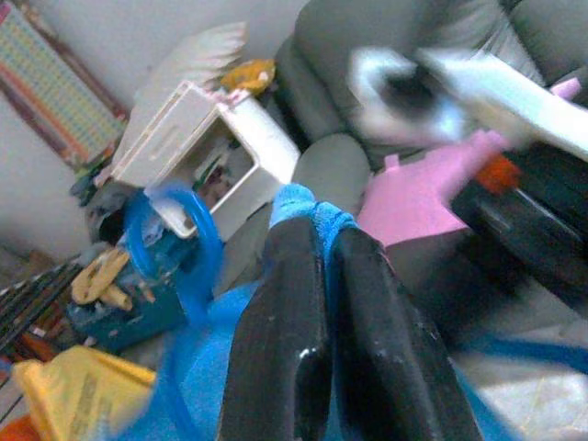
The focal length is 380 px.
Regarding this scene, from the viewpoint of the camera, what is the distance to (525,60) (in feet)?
3.294

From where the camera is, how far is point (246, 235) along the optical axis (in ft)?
3.302

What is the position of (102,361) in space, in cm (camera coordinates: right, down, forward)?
(-41.2, 29.8, 79.0)

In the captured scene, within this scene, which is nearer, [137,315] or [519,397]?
[519,397]

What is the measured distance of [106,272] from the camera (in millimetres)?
1137

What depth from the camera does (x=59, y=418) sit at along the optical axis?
560 mm

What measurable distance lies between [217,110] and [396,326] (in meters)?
1.016

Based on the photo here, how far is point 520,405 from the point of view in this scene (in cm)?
81.0

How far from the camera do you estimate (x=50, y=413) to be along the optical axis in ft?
1.824

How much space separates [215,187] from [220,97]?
24.6 cm

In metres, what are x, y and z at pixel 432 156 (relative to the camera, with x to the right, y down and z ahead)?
(0.361, -0.171, 0.989)

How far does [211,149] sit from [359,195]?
494mm

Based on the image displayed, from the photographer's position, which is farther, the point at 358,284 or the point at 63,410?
the point at 63,410

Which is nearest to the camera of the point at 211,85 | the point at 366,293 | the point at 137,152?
the point at 366,293

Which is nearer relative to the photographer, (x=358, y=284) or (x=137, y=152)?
(x=358, y=284)

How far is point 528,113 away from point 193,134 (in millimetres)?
999

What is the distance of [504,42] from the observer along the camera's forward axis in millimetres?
1016

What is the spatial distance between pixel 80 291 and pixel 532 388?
4.066 ft

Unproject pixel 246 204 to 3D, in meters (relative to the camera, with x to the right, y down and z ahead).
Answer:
(-0.141, -0.047, 1.062)

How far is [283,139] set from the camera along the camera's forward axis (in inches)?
49.31

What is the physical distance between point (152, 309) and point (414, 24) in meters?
1.091

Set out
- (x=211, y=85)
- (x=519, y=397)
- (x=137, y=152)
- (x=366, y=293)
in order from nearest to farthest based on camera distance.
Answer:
(x=366, y=293) < (x=519, y=397) < (x=137, y=152) < (x=211, y=85)

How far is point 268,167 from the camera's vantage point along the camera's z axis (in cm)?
101.8
